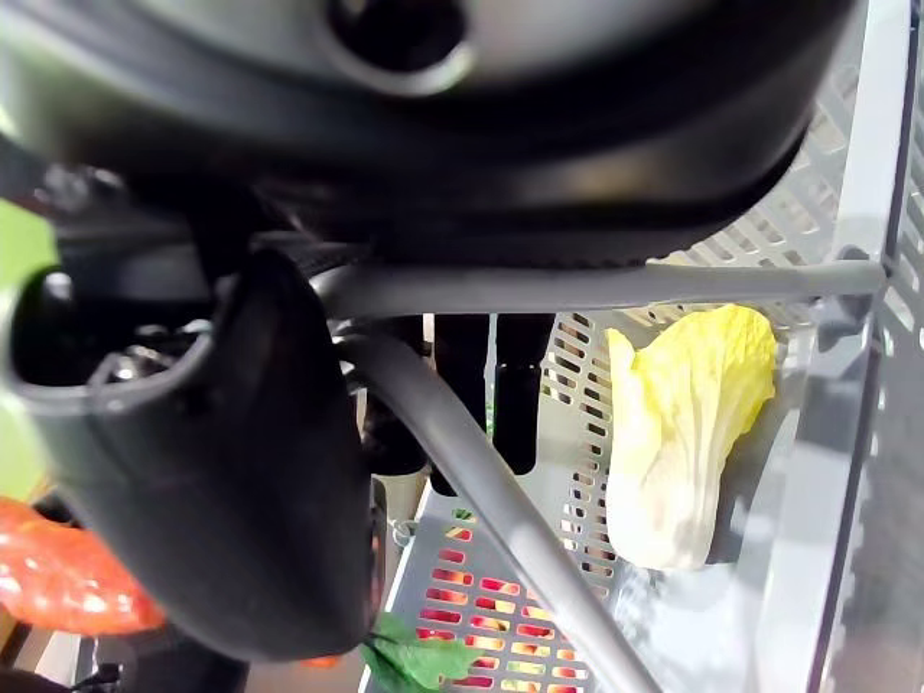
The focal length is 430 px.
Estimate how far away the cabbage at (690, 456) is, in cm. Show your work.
True span ≈ 14.5 cm
Opposite edges: (690, 314), (690, 568)
Span in pixels = 568 - 314 = 254 px
Distance = focal length · true span / span in pixels = 430 · 14.5 / 254 = 24.5 cm
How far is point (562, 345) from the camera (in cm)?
29.2
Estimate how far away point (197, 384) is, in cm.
4.6
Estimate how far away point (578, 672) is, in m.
0.281
